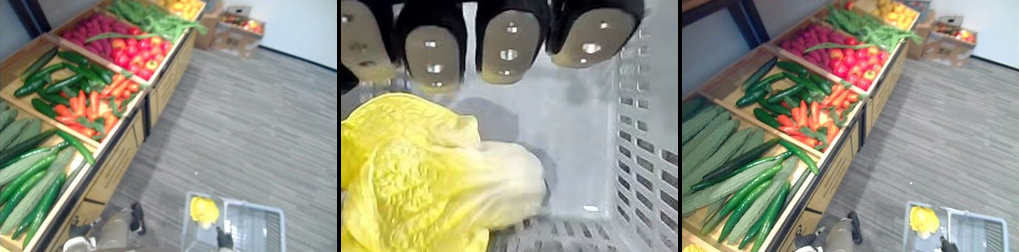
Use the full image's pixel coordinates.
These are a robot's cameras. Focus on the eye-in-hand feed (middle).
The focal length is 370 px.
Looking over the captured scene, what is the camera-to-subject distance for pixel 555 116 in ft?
1.138

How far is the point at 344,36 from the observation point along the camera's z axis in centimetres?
7.6

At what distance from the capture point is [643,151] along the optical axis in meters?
0.293

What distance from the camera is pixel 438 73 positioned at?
0.092 m

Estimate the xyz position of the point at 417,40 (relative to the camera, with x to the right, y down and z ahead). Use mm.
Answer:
(-20, -19, 79)

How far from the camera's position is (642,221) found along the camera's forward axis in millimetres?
295

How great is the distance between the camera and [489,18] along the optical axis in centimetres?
7.7

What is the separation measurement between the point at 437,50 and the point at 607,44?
37mm

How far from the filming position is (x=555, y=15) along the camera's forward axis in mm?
88

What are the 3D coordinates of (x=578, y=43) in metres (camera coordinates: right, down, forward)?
(0.015, -0.019, 0.086)

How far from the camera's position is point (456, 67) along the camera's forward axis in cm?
9.0

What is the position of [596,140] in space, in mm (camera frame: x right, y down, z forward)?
(73, 12, 349)

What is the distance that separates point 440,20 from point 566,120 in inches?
10.99

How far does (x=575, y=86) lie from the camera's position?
13.55 inches
